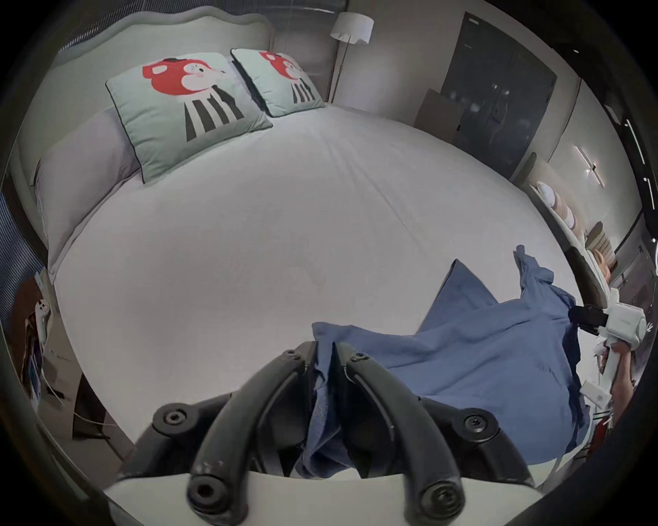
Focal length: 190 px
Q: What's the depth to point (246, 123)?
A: 41.9 centimeters.
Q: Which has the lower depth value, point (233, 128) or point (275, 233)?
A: Point (275, 233).
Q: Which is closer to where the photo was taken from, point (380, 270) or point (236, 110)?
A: Point (380, 270).
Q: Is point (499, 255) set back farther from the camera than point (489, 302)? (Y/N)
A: Y.
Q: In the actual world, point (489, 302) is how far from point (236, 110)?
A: 67.5 centimeters.
